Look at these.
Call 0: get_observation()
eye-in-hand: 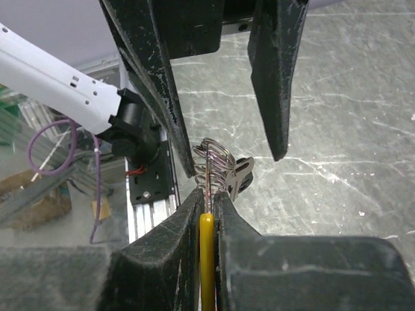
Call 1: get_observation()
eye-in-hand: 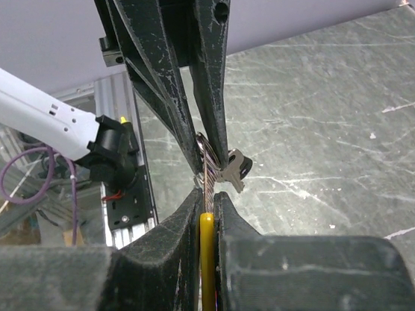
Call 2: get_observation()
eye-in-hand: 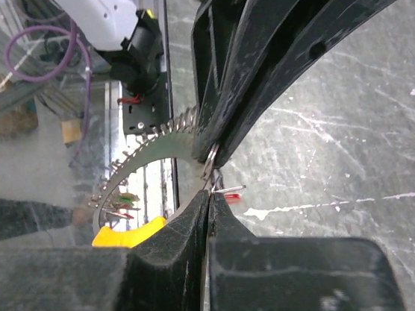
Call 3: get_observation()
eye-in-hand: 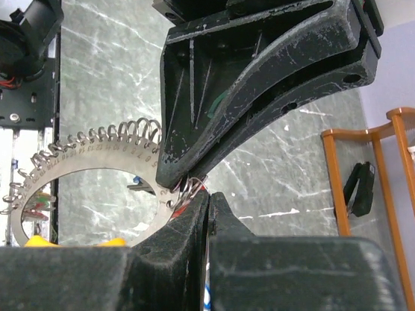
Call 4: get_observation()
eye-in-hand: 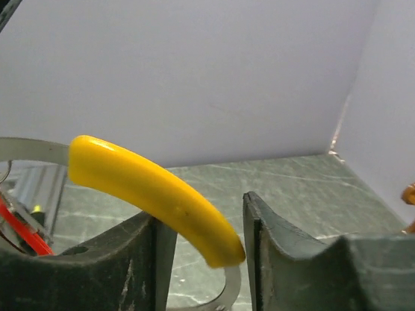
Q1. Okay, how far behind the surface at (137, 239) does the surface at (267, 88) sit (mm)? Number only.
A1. 631

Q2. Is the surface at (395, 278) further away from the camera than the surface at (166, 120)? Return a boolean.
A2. False

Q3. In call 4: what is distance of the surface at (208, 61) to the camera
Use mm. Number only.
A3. 647

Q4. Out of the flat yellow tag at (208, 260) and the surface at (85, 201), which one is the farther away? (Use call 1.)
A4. surface at (85, 201)

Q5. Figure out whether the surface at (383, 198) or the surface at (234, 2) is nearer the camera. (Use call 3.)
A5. surface at (234, 2)

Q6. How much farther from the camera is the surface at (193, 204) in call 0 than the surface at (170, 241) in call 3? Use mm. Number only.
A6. 38

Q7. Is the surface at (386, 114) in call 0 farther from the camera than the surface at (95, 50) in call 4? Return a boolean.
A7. False

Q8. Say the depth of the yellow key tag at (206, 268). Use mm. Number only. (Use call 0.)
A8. 107

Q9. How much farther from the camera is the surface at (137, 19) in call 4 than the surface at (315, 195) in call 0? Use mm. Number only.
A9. 102

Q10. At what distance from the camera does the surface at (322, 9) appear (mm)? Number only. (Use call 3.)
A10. 102

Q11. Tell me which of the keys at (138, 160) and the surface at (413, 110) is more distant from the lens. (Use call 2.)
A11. surface at (413, 110)

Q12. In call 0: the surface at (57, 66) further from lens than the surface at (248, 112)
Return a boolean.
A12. False

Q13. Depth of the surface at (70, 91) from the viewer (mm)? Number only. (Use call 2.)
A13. 550

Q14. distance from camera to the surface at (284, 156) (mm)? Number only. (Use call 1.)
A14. 555

